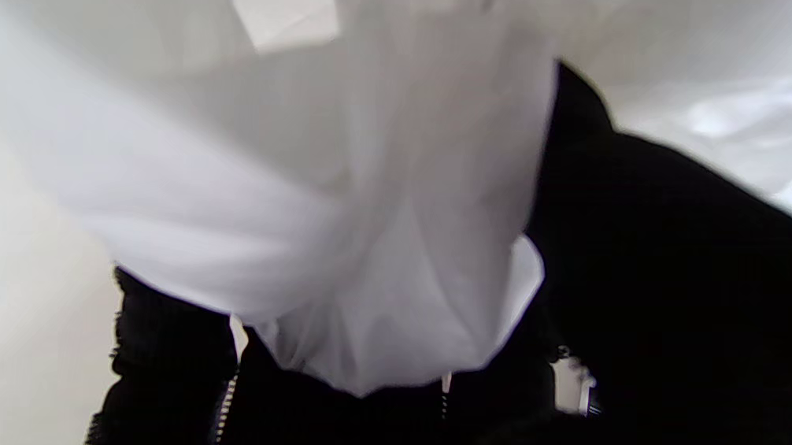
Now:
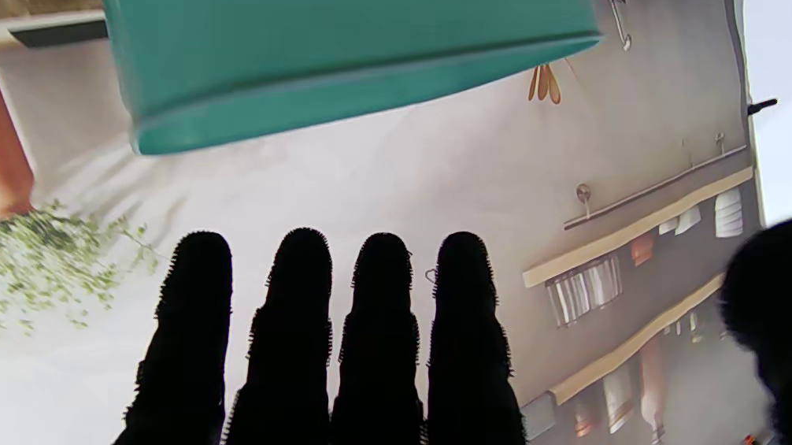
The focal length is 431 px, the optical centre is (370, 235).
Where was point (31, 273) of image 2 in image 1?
out of view
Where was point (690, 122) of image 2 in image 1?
hidden
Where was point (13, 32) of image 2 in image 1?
out of view
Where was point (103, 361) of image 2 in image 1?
out of view
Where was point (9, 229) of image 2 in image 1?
out of view
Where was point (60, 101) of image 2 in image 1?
out of view
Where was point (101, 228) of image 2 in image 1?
out of view
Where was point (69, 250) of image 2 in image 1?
out of view
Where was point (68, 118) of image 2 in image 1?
out of view
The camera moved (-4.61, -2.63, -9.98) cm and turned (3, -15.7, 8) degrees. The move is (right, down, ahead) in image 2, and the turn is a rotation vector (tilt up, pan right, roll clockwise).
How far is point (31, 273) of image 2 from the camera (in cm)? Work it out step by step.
Match in image 1: out of view, so can't triangulate
Estimated depth ≈ 42.4 cm
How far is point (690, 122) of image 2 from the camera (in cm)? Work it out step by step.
Match in image 1: hidden, so can't triangulate
Estimated depth ≈ 82.9 cm
